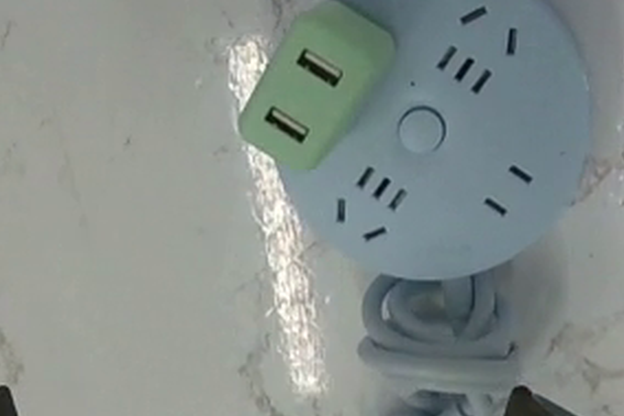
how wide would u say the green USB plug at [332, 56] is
2.7 centimetres
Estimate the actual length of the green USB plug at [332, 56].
4.6 centimetres
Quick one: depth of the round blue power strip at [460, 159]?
27.0 centimetres
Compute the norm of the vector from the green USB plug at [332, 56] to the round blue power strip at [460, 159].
6.6 centimetres
